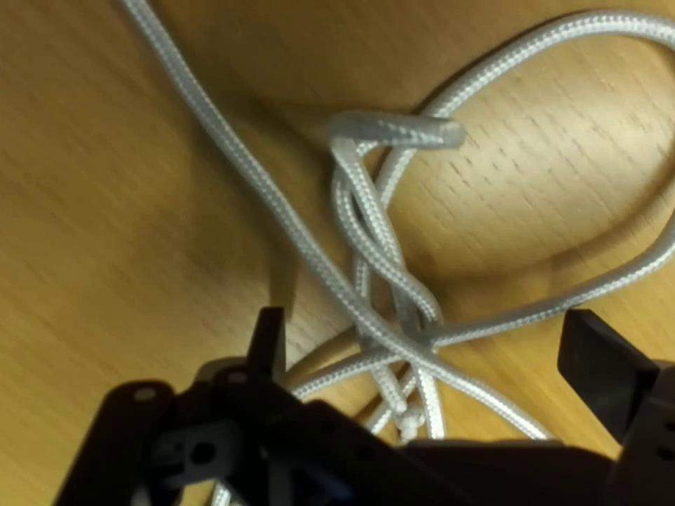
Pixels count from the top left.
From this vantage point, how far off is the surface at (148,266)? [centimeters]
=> 17.7 centimeters
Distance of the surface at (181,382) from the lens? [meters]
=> 0.191 meters
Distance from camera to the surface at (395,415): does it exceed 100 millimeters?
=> Yep
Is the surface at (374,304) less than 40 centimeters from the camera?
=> Yep
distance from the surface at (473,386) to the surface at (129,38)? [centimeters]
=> 16.2 centimeters
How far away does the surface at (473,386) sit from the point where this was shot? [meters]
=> 0.187 meters
